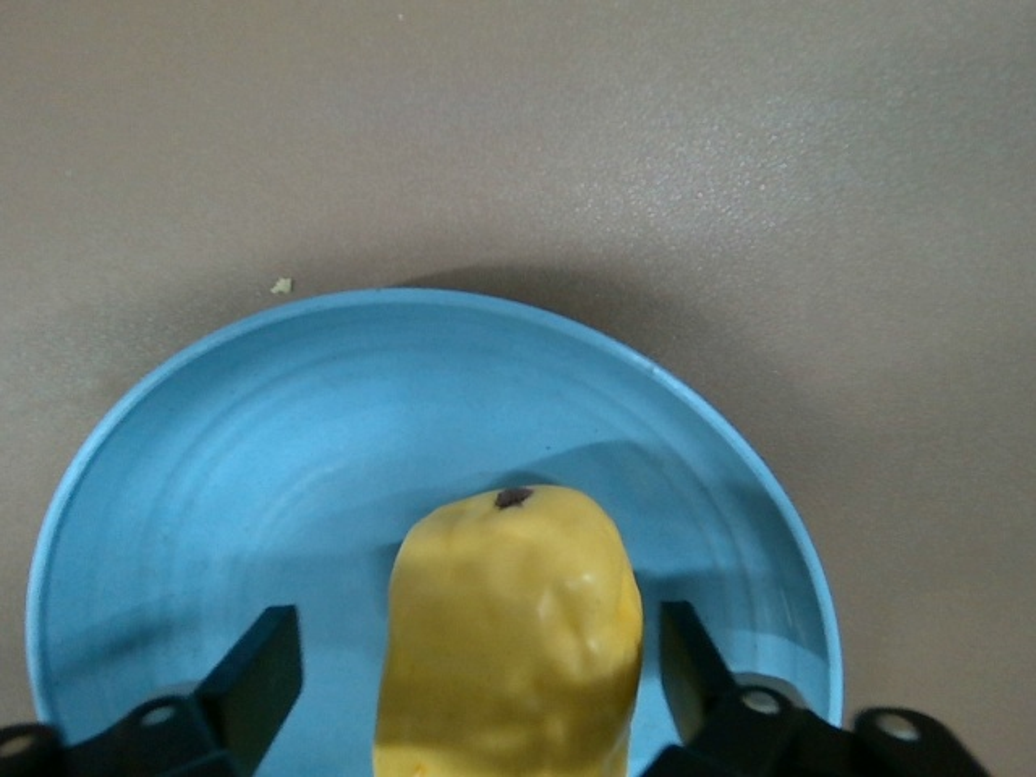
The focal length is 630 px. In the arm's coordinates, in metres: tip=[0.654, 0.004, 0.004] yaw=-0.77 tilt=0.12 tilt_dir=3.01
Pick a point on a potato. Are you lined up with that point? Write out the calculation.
Potato: pixel (513, 630)
Going straight down, the gripper lands at: (480, 619)
Error right in the image ≈ 0.013 m
Error up in the image ≈ 0.018 m
Image right, in the arm's axes = (cos(yaw), sin(yaw)) = (cos(-0.77), sin(-0.77)) = (0.718, -0.696)
Image up, in the arm's axes = (-sin(yaw), cos(yaw)) = (0.696, 0.718)
Move = error right · image right + error up · image up = 0.013 · (0.718, -0.696) + 0.018 · (0.696, 0.718) = (0.022, 0.004) m
Target = tip + move = (0.654, 0.004) + (0.022, 0.004) = (0.676, 0.008) m
Distance to move = √(0.022² + 0.004²) = 0.022 m
Lined up (within 0.02 m)? 0.022 ≥ 0.02, so no
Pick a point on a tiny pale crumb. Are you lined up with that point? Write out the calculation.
Tiny pale crumb: pixel (280, 287)
Going straight down, the gripper lands at: (480, 619)
Error right in the image ≈ -0.050 m
Error up in the image ≈ 0.086 m
Image right, in the arm's axes = (cos(yaw), sin(yaw)) = (cos(-0.77), sin(-0.77)) = (0.718, -0.696)
Image up, in the arm's axes = (-sin(yaw), cos(yaw)) = (0.696, 0.718)
Move = error right · image right + error up · image up = -0.050 · (0.718, -0.696) + 0.086 · (0.696, 0.718) = (0.024, 0.097) m
Target = tip + move = (0.654, 0.004) + (0.024, 0.097) = (0.678, 0.101) m
Distance to move = √(0.024² + 0.097²) = 0.100 m
Lined up (within 0.02 m)? 0.100 ≥ 0.02, so no
